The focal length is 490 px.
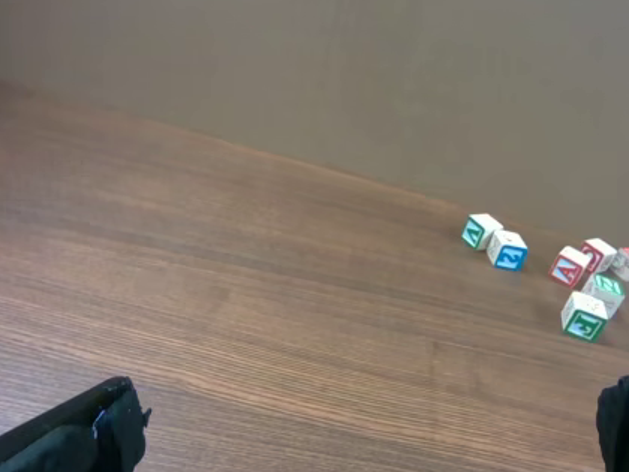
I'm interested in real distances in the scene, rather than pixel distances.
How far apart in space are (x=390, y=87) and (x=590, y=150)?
259 mm

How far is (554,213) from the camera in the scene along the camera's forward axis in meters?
0.606

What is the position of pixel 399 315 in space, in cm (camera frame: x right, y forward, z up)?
(7.1, 39.9, -6.6)

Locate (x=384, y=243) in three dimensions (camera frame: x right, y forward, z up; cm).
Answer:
(7.2, 49.3, -0.8)

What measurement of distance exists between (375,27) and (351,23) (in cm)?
2.7

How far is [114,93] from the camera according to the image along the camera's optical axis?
2.051ft

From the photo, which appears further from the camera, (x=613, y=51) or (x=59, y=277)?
(x=613, y=51)

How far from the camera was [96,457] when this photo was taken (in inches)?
3.46

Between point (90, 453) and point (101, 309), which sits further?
point (101, 309)

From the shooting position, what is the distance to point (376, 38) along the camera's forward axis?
21.17 inches

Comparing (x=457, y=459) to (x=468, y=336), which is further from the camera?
(x=468, y=336)

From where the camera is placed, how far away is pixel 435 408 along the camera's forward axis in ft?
1.053

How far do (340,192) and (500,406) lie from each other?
1.023 ft

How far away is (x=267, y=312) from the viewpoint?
1.216 feet

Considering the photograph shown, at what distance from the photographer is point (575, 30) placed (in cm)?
49.3

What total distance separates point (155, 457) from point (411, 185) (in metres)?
0.452

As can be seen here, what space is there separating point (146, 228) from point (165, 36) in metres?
0.268

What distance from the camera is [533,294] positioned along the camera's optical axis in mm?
468

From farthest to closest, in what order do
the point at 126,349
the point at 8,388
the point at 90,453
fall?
the point at 126,349 > the point at 8,388 > the point at 90,453

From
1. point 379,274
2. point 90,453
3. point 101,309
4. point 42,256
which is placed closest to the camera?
point 90,453

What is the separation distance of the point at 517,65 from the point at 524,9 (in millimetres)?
58

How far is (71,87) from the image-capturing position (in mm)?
631

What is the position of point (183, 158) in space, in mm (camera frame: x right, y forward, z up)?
(-142, 559, 86)
